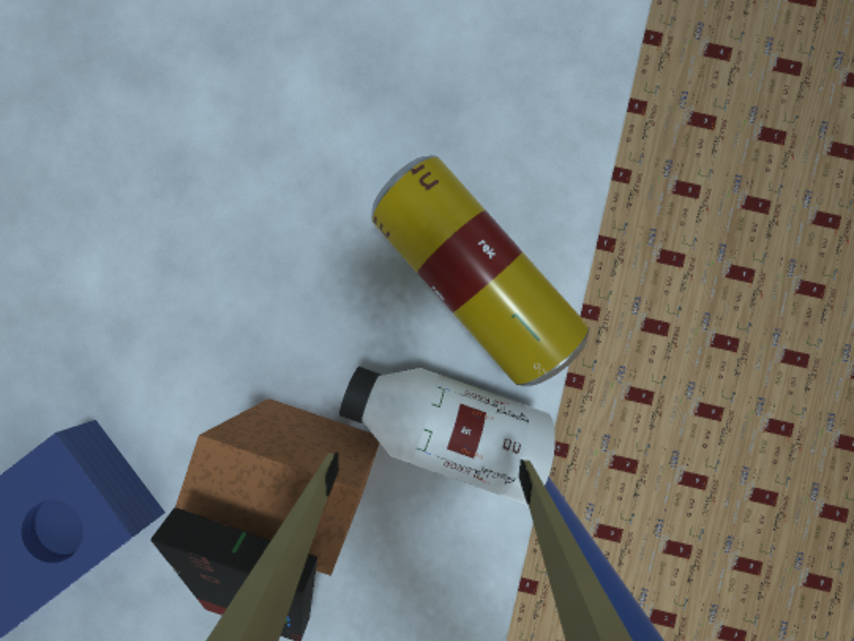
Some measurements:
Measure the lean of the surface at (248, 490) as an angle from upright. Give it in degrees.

90°

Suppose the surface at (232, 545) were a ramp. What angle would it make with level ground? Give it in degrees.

51°

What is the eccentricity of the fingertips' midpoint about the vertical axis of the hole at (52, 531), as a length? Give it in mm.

233 mm

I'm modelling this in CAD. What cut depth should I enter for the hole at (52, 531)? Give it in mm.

7 mm

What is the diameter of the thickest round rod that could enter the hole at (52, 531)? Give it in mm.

37 mm

